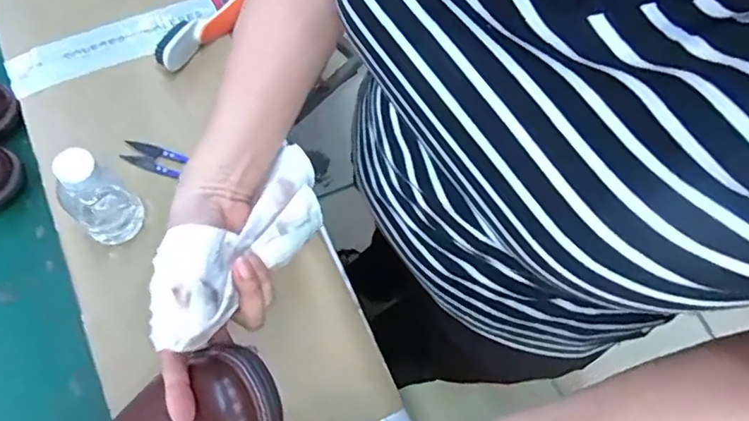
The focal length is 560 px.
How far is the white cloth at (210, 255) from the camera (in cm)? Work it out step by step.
Endpoints: (311, 161), (150, 326)
True span ~ 16.1 cm
Span in pixels = sqrt((311 - 150)**2 + (326 - 161)**2) = 231 px
Distance = focal length * true span / span in pixels = 560 * 16.1 / 231 = 39.0 cm
